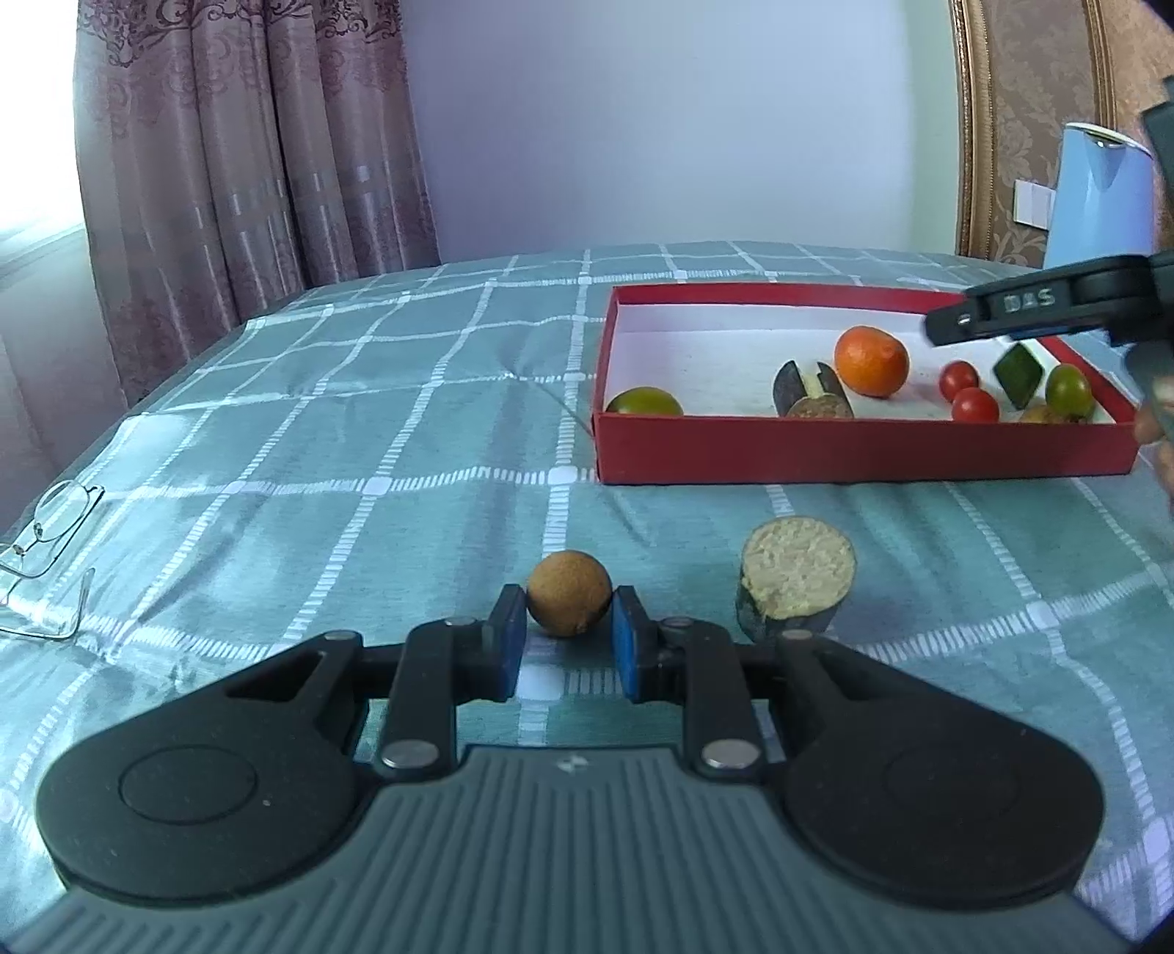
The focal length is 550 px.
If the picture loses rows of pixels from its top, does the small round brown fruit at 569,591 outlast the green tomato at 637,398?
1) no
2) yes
2
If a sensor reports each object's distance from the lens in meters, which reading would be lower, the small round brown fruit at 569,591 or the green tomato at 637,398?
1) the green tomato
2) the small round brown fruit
2
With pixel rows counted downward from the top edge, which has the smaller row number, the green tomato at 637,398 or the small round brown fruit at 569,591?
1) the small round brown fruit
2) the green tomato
2
